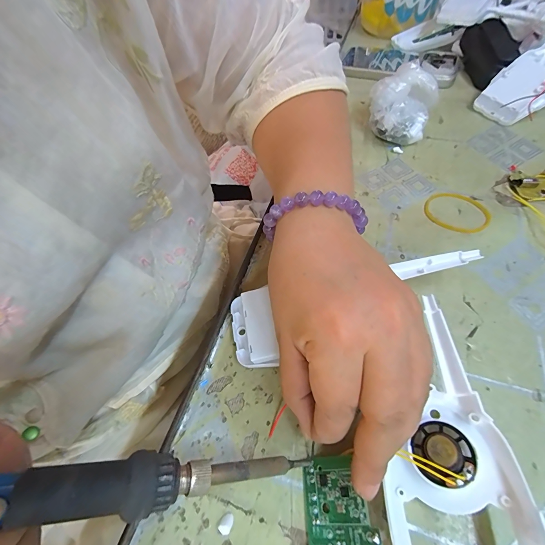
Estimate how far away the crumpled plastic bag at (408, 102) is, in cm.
29.6
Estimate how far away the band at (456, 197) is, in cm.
24.3
